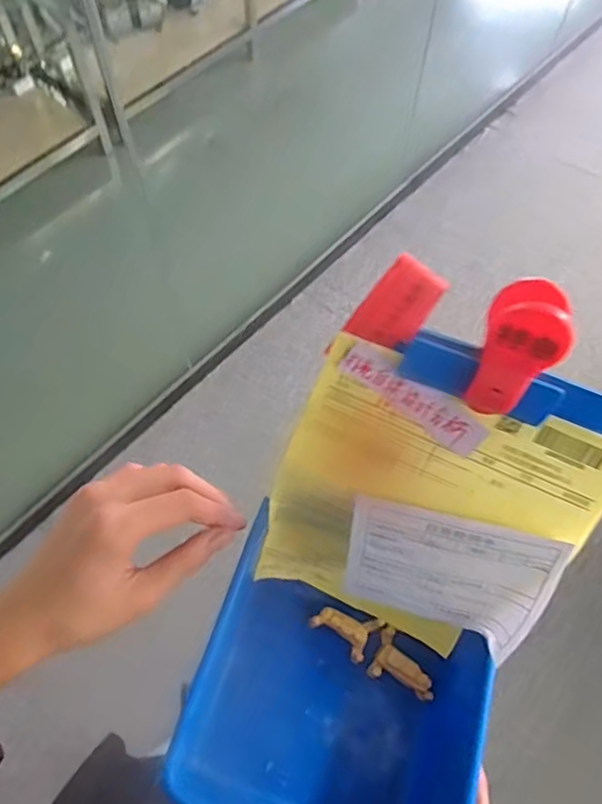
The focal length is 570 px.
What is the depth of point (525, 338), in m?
0.230
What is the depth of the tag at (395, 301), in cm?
25.7
